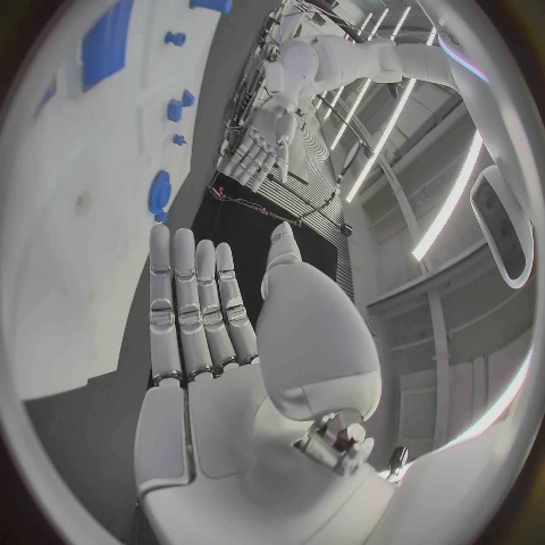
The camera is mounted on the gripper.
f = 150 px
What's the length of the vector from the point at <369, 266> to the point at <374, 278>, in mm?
184 millimeters
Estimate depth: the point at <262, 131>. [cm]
26.1 centimeters
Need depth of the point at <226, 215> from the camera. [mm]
1083 millimeters
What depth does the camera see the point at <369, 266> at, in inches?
87.2 inches
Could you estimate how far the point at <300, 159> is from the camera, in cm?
73.7 centimeters
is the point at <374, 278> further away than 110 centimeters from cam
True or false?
true
